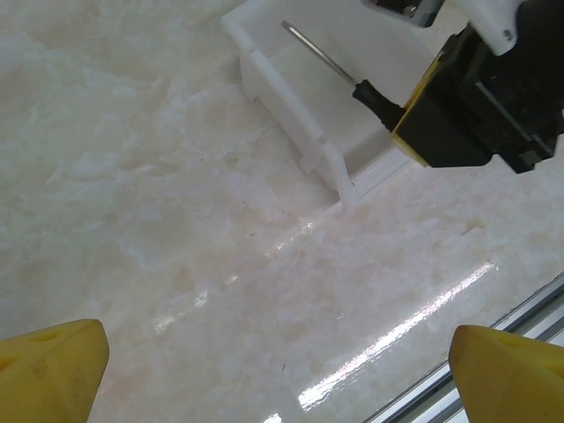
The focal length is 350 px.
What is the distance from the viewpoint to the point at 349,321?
316 millimetres

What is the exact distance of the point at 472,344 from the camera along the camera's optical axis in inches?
3.40

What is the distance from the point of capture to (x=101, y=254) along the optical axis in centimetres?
31.0

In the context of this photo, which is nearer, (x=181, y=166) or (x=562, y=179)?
(x=181, y=166)

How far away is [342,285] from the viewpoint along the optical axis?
0.321 metres

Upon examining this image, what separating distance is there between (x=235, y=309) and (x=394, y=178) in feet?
0.643

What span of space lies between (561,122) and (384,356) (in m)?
0.229

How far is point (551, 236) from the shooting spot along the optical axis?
34.0 cm

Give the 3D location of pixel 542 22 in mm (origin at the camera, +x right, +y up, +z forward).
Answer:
(117, 84, 151)

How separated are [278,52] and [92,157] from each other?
8.22 inches

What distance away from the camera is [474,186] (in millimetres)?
343

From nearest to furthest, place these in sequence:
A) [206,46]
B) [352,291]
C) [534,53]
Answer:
[534,53] < [352,291] < [206,46]

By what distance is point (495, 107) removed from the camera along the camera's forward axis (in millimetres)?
158

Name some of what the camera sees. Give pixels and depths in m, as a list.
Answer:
- bin [286, 106]: 0.264 m
- screwdriver [371, 95]: 0.248 m

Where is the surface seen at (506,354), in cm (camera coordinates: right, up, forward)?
(5.0, -3.1, 7.5)

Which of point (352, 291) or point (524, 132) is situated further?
point (352, 291)

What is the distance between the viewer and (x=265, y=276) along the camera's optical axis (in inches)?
12.48

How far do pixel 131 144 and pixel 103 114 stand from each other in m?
0.041
